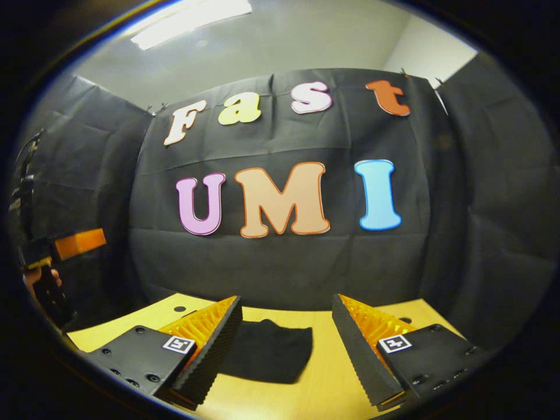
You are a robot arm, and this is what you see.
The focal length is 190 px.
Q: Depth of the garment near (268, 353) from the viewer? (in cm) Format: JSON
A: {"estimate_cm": 37.1}
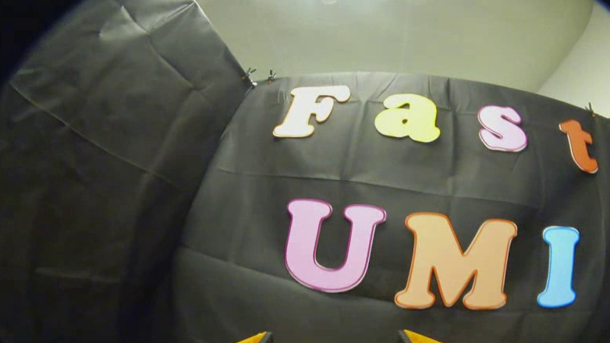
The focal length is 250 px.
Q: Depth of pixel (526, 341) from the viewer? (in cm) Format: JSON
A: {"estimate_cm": 29.5}
